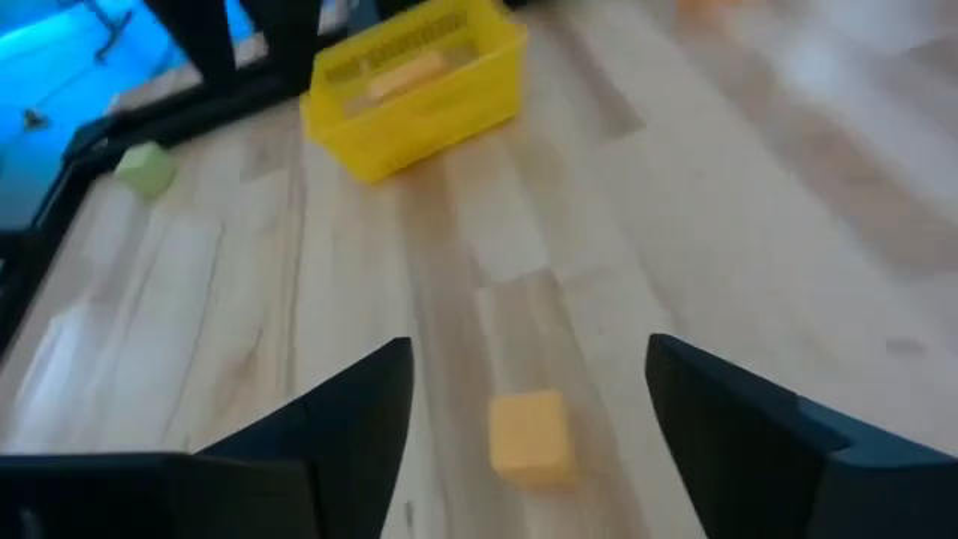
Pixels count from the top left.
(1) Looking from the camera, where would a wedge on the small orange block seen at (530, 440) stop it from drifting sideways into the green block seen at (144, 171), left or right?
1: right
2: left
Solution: 2
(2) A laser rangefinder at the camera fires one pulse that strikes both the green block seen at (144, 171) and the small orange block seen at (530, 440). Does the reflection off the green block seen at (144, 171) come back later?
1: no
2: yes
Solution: 2
